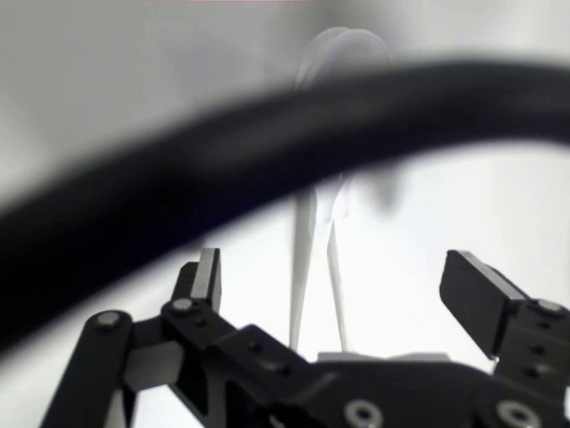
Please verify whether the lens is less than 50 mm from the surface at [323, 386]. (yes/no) no
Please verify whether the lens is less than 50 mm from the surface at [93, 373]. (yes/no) no
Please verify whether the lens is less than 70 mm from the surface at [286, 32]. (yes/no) no
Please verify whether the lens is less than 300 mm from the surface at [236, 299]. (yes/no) yes
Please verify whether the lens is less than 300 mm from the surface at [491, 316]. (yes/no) yes
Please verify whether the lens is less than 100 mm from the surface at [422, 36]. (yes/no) no
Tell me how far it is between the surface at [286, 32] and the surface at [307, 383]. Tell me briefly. Roughly 124 mm.
